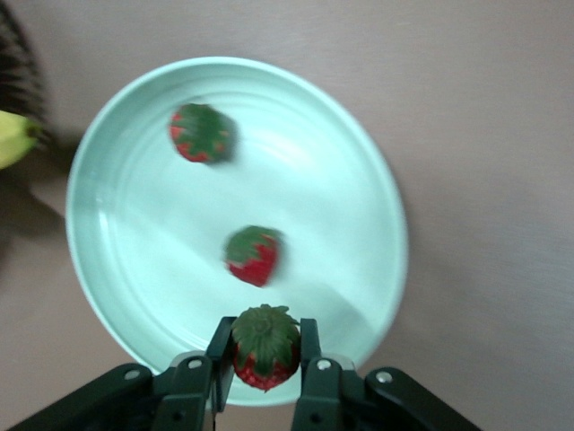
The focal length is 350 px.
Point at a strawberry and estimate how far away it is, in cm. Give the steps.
Location: (265, 332)
Opposite edges: (264, 304), (268, 389)
Size in pixels = √((268 - 264)² + (389 - 304)²) = 85 px
Physical size ≈ 3.3 cm
Distance from the camera = focal length × physical size / size in pixels = 350 × 3.3 / 85 = 13.6 cm
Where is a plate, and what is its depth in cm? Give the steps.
Location: (152, 215)
Opposite edges: (66, 218), (402, 208)
Size in pixels = √((402 - 66)² + (218 - 208)²) = 336 px
Physical size ≈ 19.5 cm
Distance from the camera = focal length × physical size / size in pixels = 350 × 19.5 / 336 = 20.3 cm
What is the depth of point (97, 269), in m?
0.223
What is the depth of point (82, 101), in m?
0.223
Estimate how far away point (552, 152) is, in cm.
17.1
